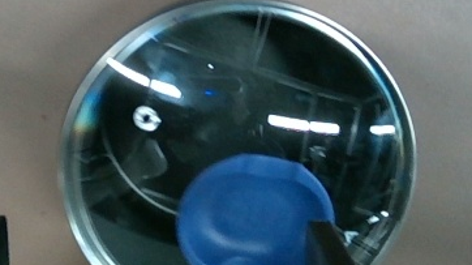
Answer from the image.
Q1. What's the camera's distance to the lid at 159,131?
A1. 26.0 cm, roughly.

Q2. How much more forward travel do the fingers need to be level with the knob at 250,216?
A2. Around 3.0 cm to go.

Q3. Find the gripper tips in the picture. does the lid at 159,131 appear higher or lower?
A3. In the picture, the lid at 159,131 appears higher than the gripper tips.

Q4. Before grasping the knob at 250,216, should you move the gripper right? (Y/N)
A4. Y.

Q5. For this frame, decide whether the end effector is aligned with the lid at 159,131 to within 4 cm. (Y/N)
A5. Y.

